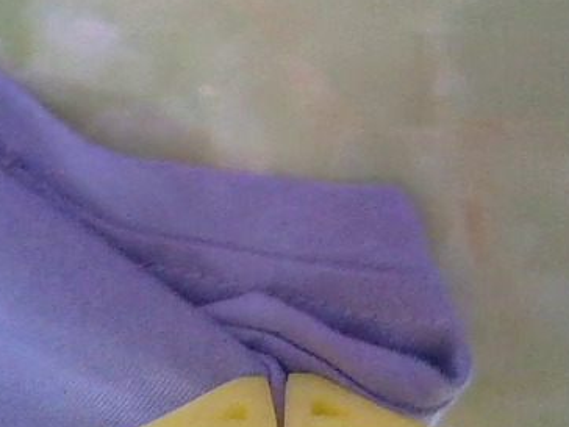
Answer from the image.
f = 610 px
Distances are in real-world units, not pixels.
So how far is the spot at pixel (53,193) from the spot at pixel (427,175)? 6.3 cm
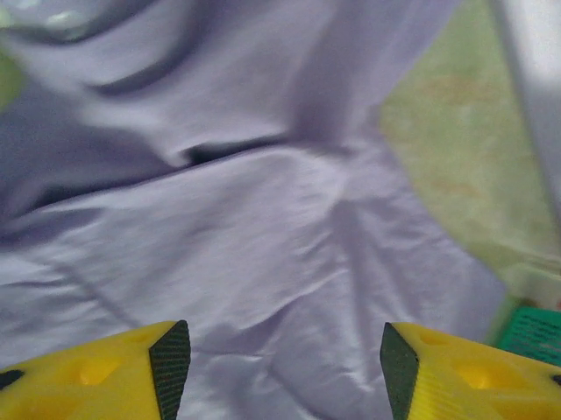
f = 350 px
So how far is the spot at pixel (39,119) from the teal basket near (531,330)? 65.4 cm
